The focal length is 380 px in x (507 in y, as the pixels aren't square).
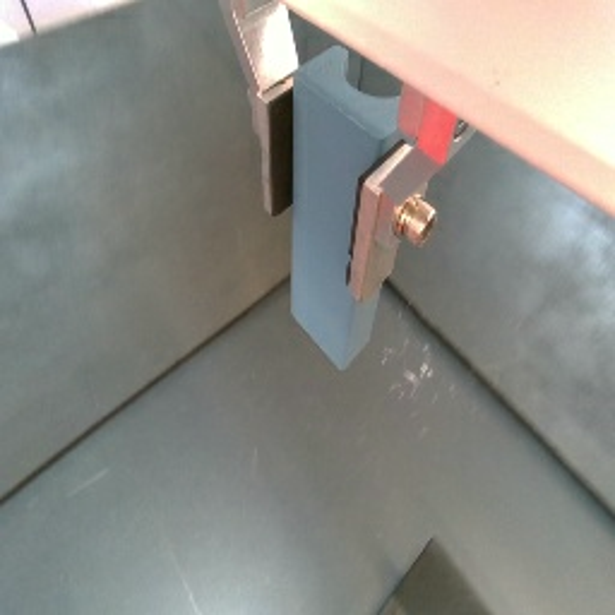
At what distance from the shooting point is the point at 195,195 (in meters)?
0.32

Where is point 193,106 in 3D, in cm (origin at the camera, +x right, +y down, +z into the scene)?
(-9.0, -12.9, 31.7)

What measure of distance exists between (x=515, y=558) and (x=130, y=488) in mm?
276

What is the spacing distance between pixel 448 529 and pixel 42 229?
1.095 ft

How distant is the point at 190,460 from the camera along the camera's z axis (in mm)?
289

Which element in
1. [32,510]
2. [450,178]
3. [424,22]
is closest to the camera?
[424,22]

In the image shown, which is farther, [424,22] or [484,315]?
[484,315]

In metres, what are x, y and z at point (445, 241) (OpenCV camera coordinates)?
(0.130, -0.046, 0.336)

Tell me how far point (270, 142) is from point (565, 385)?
0.27m

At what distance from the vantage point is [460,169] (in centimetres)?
33.3

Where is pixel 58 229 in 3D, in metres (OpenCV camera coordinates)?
(-0.178, -0.045, 0.275)

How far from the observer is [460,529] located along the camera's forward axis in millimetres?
265

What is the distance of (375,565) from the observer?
0.835 ft

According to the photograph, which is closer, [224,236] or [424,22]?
[424,22]

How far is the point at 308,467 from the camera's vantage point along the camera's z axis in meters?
0.29

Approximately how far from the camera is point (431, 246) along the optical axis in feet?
1.12

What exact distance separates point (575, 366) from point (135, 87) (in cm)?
37.5

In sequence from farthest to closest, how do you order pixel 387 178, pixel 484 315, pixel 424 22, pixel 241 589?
pixel 484 315
pixel 241 589
pixel 387 178
pixel 424 22

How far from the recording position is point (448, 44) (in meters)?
0.07

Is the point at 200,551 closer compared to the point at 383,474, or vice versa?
the point at 200,551

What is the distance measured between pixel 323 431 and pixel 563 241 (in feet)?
0.71

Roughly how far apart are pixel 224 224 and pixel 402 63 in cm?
27.0

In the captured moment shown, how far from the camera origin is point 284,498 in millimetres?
275
